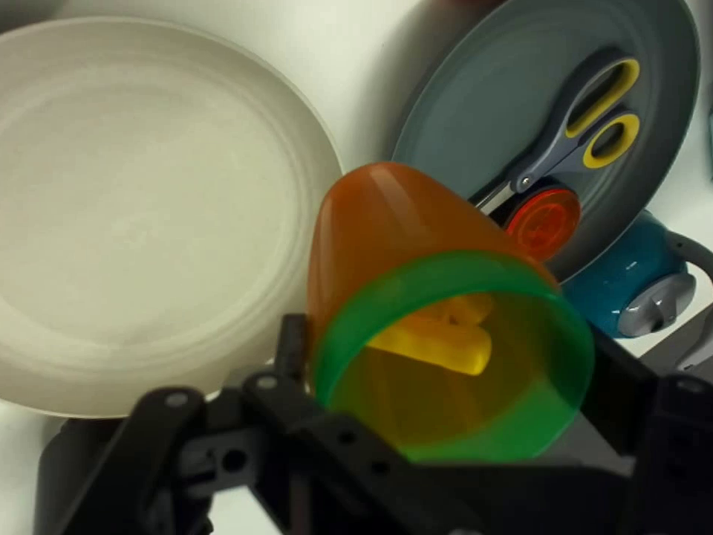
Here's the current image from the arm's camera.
farther from lens, the surface at (205,178) or the surface at (133,419)	surface at (205,178)
depth order the surface at (140,345) vs the surface at (480,386) - farther	surface at (140,345)
range to the plate at (102,215) (centimetres)	31
depth of the surface at (453,128) (centimetres)	37
